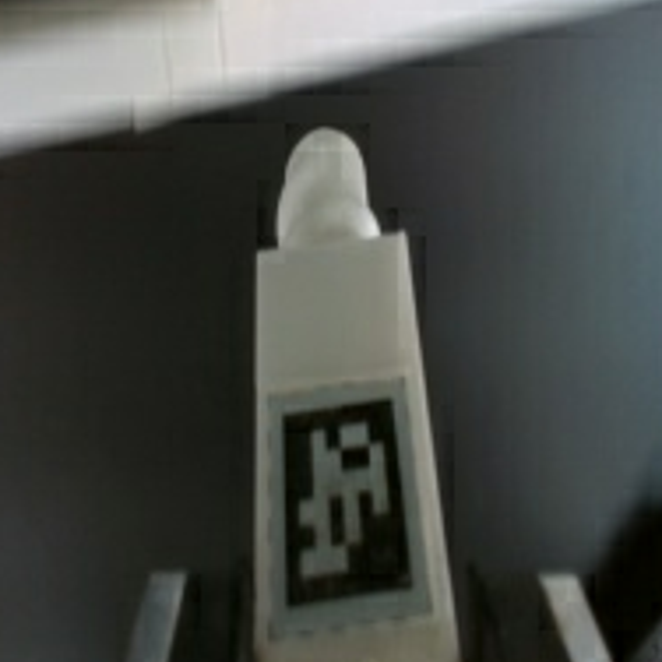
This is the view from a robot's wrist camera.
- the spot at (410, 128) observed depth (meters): 0.23
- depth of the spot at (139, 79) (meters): 0.19
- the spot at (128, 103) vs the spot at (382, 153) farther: spot at (382, 153)
